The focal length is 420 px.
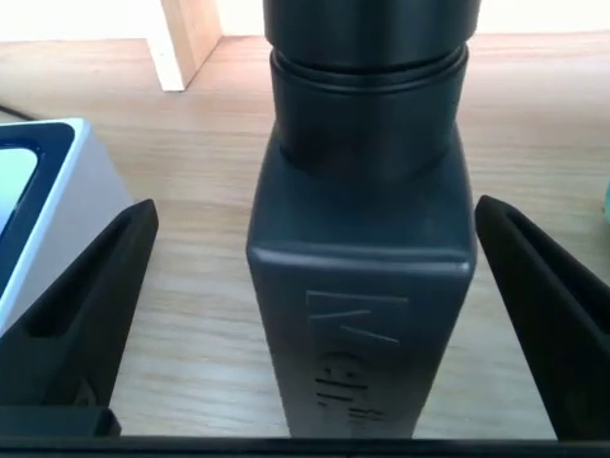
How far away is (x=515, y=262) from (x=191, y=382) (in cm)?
11.9

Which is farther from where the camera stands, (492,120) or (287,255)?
(492,120)

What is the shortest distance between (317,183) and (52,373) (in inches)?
2.14

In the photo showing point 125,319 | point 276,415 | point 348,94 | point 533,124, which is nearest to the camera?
point 348,94

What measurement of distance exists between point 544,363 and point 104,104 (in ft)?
1.03

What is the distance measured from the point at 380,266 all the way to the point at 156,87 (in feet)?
0.98

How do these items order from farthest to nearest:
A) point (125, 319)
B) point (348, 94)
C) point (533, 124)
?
point (533, 124) > point (125, 319) > point (348, 94)

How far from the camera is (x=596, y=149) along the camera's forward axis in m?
0.23

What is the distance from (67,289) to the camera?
83mm

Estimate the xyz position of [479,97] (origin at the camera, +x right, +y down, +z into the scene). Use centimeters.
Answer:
(11.0, -8.3, 26.5)

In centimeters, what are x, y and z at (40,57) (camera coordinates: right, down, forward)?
(-24.0, -15.5, 36.2)

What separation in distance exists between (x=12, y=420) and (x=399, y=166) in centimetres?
7.1

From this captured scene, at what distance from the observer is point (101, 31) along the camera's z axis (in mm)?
378

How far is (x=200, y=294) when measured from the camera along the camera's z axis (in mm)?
181

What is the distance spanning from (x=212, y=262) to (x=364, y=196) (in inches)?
5.19

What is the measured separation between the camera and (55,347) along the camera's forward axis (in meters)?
0.07

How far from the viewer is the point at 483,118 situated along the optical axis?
0.25m

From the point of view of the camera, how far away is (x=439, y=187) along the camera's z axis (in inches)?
2.90

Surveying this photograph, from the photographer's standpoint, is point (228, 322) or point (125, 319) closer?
point (125, 319)

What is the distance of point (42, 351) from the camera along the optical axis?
6.9 centimetres

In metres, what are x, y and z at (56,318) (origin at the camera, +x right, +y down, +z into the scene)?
(-0.048, 0.017, 0.078)

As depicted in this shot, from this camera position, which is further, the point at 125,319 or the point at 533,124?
the point at 533,124

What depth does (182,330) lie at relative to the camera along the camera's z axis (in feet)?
0.56
